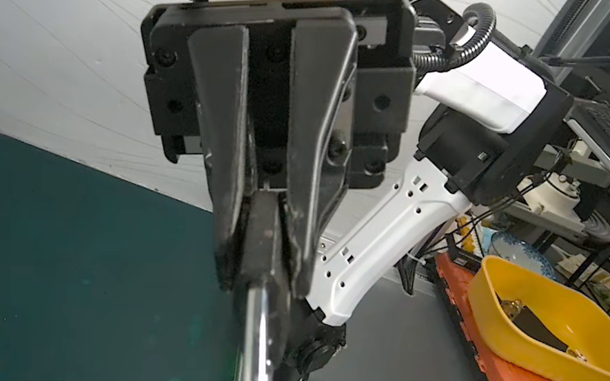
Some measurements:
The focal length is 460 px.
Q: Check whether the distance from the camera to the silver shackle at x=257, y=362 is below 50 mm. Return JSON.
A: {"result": false}
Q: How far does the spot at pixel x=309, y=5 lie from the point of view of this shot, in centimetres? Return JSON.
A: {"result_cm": 16.0}
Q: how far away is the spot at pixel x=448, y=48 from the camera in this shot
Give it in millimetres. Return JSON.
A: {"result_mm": 343}
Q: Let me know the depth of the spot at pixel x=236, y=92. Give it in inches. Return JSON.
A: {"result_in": 5.4}
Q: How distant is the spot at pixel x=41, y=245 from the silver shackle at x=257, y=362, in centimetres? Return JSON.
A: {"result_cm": 61.4}
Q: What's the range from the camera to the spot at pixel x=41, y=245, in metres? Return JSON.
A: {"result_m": 0.599}
